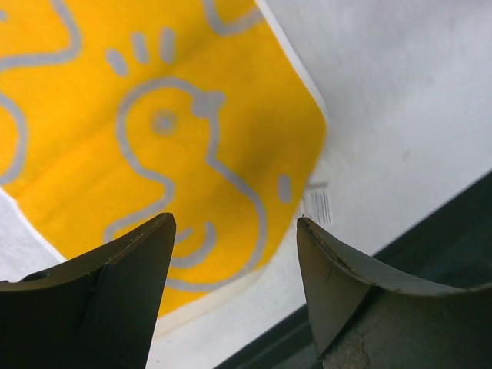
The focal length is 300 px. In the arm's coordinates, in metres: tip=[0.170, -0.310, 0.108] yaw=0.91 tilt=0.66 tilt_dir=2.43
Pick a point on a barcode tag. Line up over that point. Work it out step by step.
Barcode tag: at (315, 204)
Spot straight below the gripper: (235, 183)
Offset right in the image ≈ 0.066 m
Offset up in the image ≈ -0.017 m
Image right, in the arm's axes = (cos(yaw), sin(yaw)) = (cos(0.91), sin(0.91)) = (0.614, 0.790)
Image up, in the arm's axes = (-sin(yaw), cos(yaw)) = (-0.790, 0.614)
Move = offset right · image right + offset up · image up = 0.066 · (0.614, 0.790) + (-0.017) · (-0.790, 0.614) = (0.054, 0.042) m
New position = tip + move = (0.170, -0.310) + (0.054, 0.042) = (0.224, -0.268) m
Length of the move = √(0.054² + 0.042²) = 0.068 m
Lined up before moving (within 0.02 m)? 0.068 ≥ 0.02, so no
